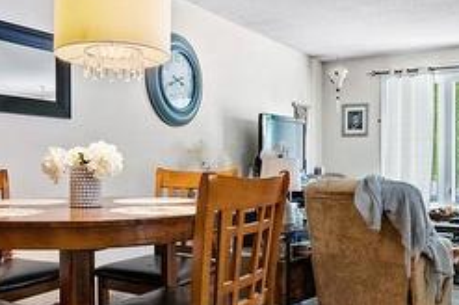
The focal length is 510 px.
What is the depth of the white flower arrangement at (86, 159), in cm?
183.4
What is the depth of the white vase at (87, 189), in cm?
182.9
